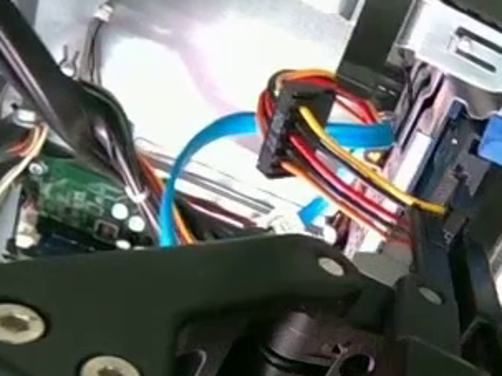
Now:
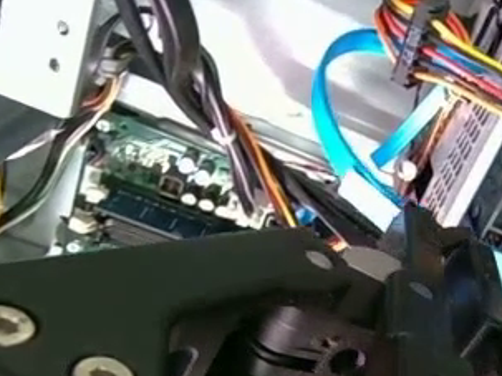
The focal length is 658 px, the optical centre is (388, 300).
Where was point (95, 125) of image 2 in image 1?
[26, 168]
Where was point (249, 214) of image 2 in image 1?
hidden
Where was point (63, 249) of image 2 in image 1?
hidden
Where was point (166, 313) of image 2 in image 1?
on the gripper
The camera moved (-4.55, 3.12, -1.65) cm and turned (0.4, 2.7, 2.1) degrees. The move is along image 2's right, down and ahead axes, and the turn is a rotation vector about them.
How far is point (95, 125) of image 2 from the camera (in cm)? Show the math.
Same point in image 1: (26, 168)
Lens distortion: small
Without the rotation = (26, 168) rotated by (-0.4, -2.7, -2.1) degrees = (-20, 183)
Disparity in x = -20 - 95 = -115 px
Pixels from centre = -20 - 388 = -408 px
Depth = (focal length * move right - pixels from centre * move ahead) / disparity = (658 * (-4.55) - (-408) * (-1.65)) / (-115) = (-2993.9 - 673.2) / (-115) = -3667.1 / (-115) = 31.9 cm
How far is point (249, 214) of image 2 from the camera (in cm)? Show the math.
Same point in image 1: hidden, so can't triangulate
Estimated depth: about 31.2 cm
